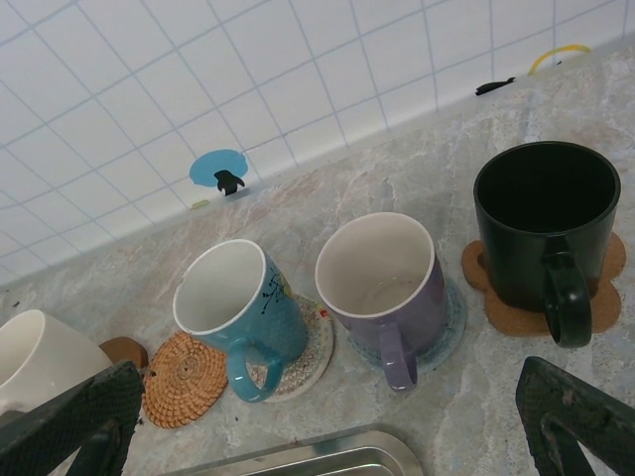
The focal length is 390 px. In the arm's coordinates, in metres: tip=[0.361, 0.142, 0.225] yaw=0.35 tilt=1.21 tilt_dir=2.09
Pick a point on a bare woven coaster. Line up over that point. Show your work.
Bare woven coaster: pixel (186, 377)
Spot straight below the gripper: below the image
Error right in the image ~ -0.242 m
Error up in the image ~ 0.113 m
Image right, in the arm's axes = (cos(yaw), sin(yaw)) = (cos(0.35), sin(0.35)) = (0.939, 0.343)
Image up, in the arm's axes = (-sin(yaw), cos(yaw)) = (-0.343, 0.939)
Move = error right * image right + error up * image up = -0.242 * (0.939, 0.343) + 0.113 * (-0.343, 0.939) = (-0.266, 0.023) m
New position = tip + move = (0.361, 0.142) + (-0.266, 0.023) = (0.095, 0.165) m
Length of the move = sqrt((-0.266)**2 + 0.023**2) = 0.267 m
Already lined up (within 0.02 m)? 0.267 >= 0.02, so no
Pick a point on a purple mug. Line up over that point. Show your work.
Purple mug: pixel (380, 283)
Spot straight below the gripper: below the image
Error right in the image ~ -0.034 m
Error up in the image ~ 0.161 m
Image right, in the arm's axes = (cos(yaw), sin(yaw)) = (cos(0.35), sin(0.35)) = (0.939, 0.343)
Image up, in the arm's axes = (-sin(yaw), cos(yaw)) = (-0.343, 0.939)
Move = error right * image right + error up * image up = -0.034 * (0.939, 0.343) + 0.161 * (-0.343, 0.939) = (-0.087, 0.140) m
New position = tip + move = (0.361, 0.142) + (-0.087, 0.140) = (0.274, 0.282) m
Length of the move = sqrt((-0.087)**2 + 0.140**2) = 0.165 m
Already lined up (within 0.02 m)? 0.165 >= 0.02, so no
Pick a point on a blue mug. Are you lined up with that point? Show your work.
Blue mug: pixel (234, 302)
Spot straight below the gripper: below the image
Error right in the image ~ -0.153 m
Error up in the image ~ 0.145 m
Image right, in the arm's axes = (cos(yaw), sin(yaw)) = (cos(0.35), sin(0.35)) = (0.939, 0.343)
Image up, in the arm's axes = (-sin(yaw), cos(yaw)) = (-0.343, 0.939)
Move = error right * image right + error up * image up = -0.153 * (0.939, 0.343) + 0.145 * (-0.343, 0.939) = (-0.193, 0.084) m
New position = tip + move = (0.361, 0.142) + (-0.193, 0.084) = (0.168, 0.226) m
Length of the move = sqrt((-0.193)**2 + 0.084**2) = 0.210 m
Lined up (within 0.02 m)? 0.210 >= 0.02, so no
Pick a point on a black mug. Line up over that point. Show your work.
Black mug: pixel (546, 195)
Spot straight below the gripper: below the image
Error right in the image ~ 0.108 m
Error up in the image ~ 0.179 m
Image right, in the arm's axes = (cos(yaw), sin(yaw)) = (cos(0.35), sin(0.35)) = (0.939, 0.343)
Image up, in the arm's axes = (-sin(yaw), cos(yaw)) = (-0.343, 0.939)
Move = error right * image right + error up * image up = 0.108 * (0.939, 0.343) + 0.179 * (-0.343, 0.939) = (0.040, 0.205) m
New position = tip + move = (0.361, 0.142) + (0.040, 0.205) = (0.401, 0.347) m
Length of the move = sqrt(0.040**2 + 0.205**2) = 0.209 m
Already lined up (within 0.02 m)? 0.209 >= 0.02, so no
